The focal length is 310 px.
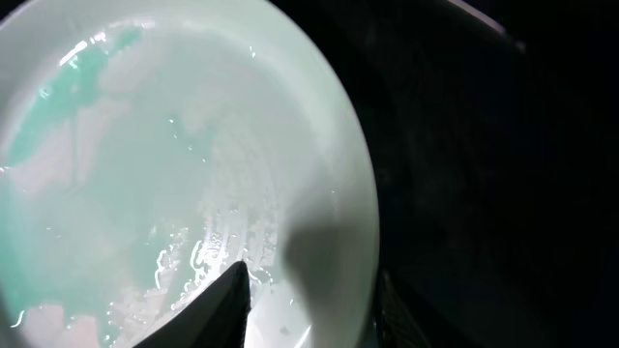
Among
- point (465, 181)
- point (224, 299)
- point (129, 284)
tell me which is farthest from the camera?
point (129, 284)

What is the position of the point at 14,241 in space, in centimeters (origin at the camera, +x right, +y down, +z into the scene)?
(-13.2, 3.1, 14.1)

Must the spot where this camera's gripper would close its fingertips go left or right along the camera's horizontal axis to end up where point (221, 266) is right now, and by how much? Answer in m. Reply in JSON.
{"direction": "left", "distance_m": 0.032}

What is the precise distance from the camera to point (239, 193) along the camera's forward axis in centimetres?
12.1

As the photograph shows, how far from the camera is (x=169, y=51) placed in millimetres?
130

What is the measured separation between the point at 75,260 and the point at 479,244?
16.0 cm

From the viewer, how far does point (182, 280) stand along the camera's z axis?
0.12 meters

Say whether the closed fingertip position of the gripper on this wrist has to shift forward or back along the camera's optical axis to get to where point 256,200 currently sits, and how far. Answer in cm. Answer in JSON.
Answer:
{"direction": "forward", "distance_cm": 2.4}

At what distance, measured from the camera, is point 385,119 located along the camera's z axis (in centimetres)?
11.1

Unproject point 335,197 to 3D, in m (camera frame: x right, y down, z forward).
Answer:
(0.010, 0.009, 0.110)

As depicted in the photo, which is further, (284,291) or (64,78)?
(64,78)

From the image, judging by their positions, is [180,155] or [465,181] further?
[180,155]

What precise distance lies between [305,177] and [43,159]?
0.410ft

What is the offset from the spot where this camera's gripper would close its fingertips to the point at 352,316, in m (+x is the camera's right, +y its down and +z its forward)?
(0.015, 0.012, 0.007)

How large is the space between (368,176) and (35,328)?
154 mm

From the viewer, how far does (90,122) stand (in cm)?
13.9

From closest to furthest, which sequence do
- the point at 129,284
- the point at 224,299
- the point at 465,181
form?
the point at 224,299, the point at 465,181, the point at 129,284

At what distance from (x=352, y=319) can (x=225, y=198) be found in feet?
0.21

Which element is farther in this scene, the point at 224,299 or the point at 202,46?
the point at 202,46

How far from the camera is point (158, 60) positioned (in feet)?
0.43

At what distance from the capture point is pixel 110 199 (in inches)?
5.26

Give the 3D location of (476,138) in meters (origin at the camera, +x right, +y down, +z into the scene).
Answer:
(0.057, -0.011, 0.104)

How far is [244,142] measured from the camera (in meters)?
0.12

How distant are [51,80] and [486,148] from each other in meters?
0.19

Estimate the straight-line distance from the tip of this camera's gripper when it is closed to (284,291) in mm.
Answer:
21

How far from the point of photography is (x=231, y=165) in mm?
122

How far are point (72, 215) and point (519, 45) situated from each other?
0.19m
